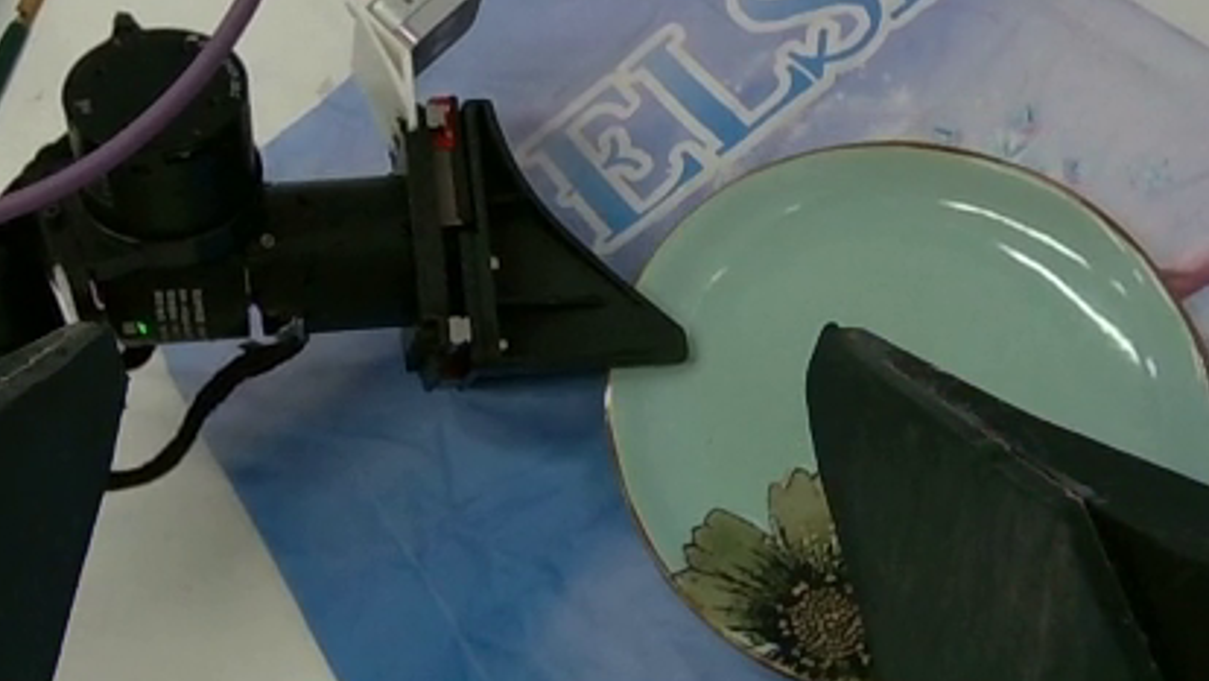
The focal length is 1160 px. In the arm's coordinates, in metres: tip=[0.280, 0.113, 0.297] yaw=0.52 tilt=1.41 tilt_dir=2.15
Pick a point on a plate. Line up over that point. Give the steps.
Plate: at (950, 252)
Spot straight below the gripper: (755, 666)
Error right in the image: about 0.089 m
Error up in the image: about 0.141 m
Image right, in the arm's axes = (cos(yaw), sin(yaw)) = (cos(0.52), sin(0.52)) = (0.868, 0.497)
Image up, in the arm's axes = (-sin(yaw), cos(yaw)) = (-0.497, 0.868)
Move = error right * image right + error up * image up = 0.089 * (0.868, 0.497) + 0.141 * (-0.497, 0.868) = (0.007, 0.167) m
Target = tip + move = (0.280, 0.113) + (0.007, 0.167) = (0.287, 0.280) m
Distance to move = sqrt(0.007^2 + 0.167^2) = 0.167 m
Lined up before the move (within 0.02 m)? 0.167 >= 0.02, so no
